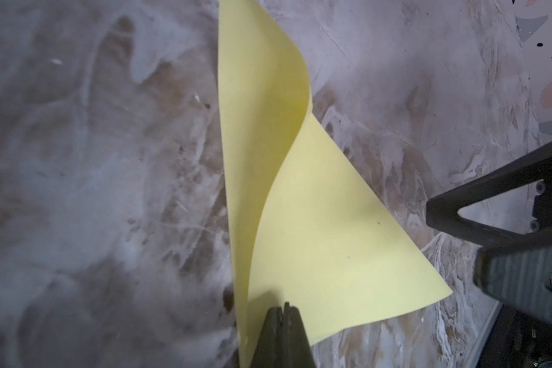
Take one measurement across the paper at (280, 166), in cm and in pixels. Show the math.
Actual span ≈ 14.8 cm
Edges: (219, 11), (344, 328)
Span in the image = sqrt((344 - 219)^2 + (328 - 11)^2) = 341 px
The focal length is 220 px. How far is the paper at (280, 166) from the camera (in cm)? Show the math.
Distance from the camera = focal length * actual span / span in the image = 220 * 14.8 / 341 = 9.5 cm
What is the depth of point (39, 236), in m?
0.06
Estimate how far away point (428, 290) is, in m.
0.15
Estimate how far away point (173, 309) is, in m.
0.08
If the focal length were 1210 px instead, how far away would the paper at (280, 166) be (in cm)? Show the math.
Distance from the camera = focal length * actual span / span in the image = 1210 * 14.8 / 341 = 52.5 cm
